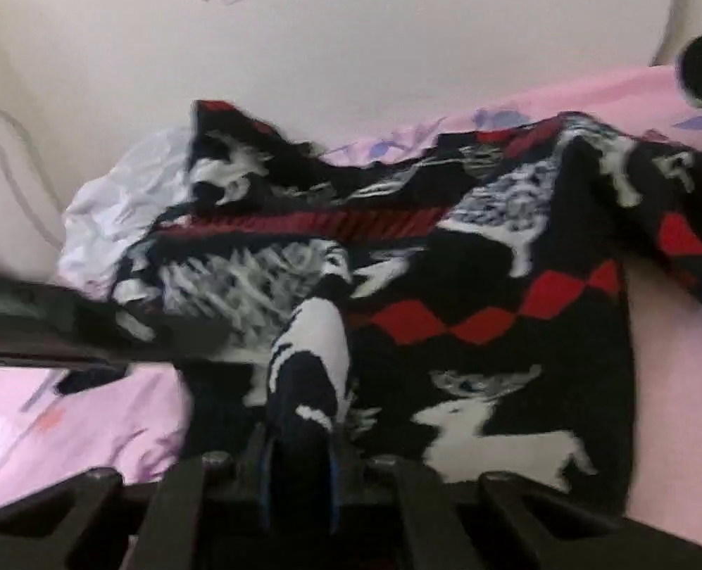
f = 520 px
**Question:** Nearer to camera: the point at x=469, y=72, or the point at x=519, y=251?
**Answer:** The point at x=519, y=251 is the nearer one.

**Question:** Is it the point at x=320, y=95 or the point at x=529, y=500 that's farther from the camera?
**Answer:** The point at x=320, y=95, I'd say.

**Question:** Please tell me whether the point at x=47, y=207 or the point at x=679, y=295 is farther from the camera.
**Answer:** The point at x=47, y=207 is further away.

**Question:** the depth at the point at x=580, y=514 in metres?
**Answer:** Looks like 0.073 m.

